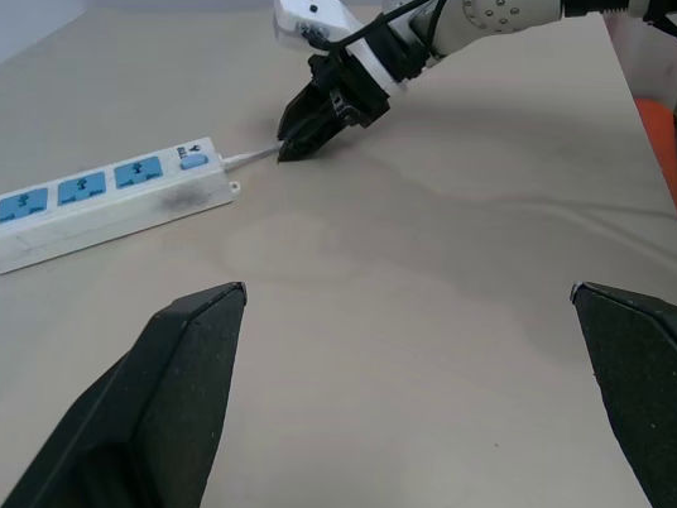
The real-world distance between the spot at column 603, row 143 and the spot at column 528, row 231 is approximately 14.1 centimetres.
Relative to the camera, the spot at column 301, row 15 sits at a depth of 34.4 centimetres.
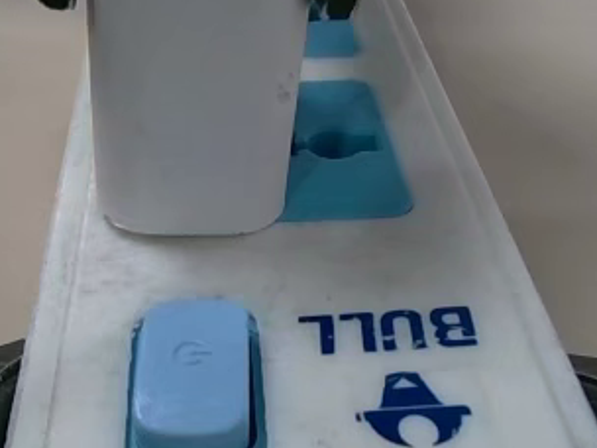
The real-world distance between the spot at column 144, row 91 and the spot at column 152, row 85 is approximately 0.1 centimetres.
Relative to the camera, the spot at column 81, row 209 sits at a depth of 9.3 centimetres.
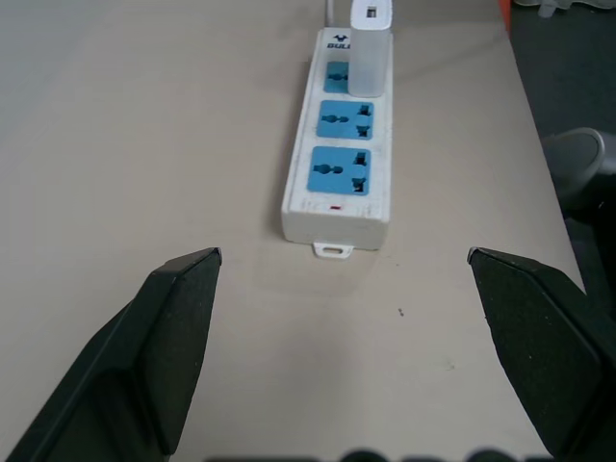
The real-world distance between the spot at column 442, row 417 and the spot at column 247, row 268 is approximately 12.2 centimetres.
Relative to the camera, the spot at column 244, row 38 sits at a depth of 32.6 centimetres.
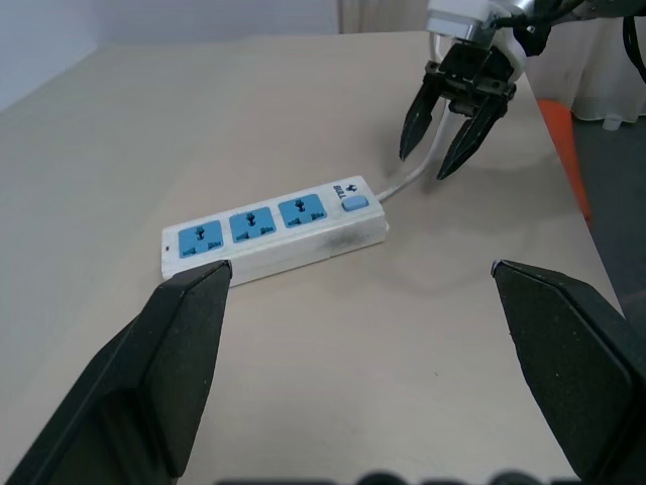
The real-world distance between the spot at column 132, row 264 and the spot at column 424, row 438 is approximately 26.8 centimetres.
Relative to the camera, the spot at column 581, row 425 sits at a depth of 6.9 centimetres.
